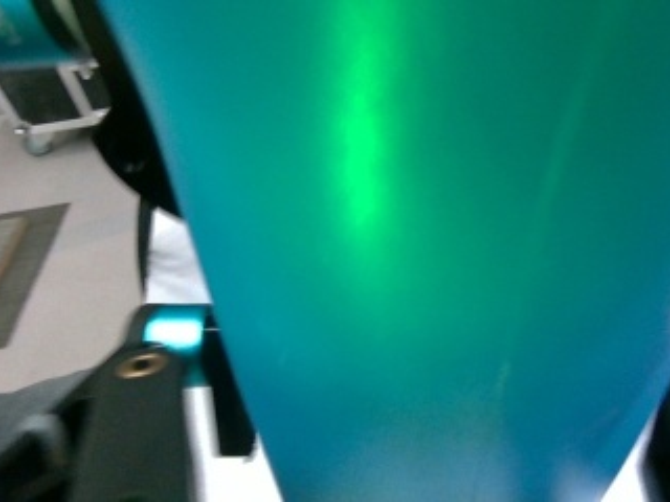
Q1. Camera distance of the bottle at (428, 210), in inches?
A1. 1.6 in

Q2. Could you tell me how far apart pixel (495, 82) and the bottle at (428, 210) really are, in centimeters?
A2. 1.2 cm

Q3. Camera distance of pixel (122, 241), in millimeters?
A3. 1669 mm

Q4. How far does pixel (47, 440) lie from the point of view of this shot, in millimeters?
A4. 67 mm

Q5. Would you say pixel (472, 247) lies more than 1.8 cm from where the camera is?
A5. yes

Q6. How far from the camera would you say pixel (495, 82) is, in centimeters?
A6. 3.6 cm

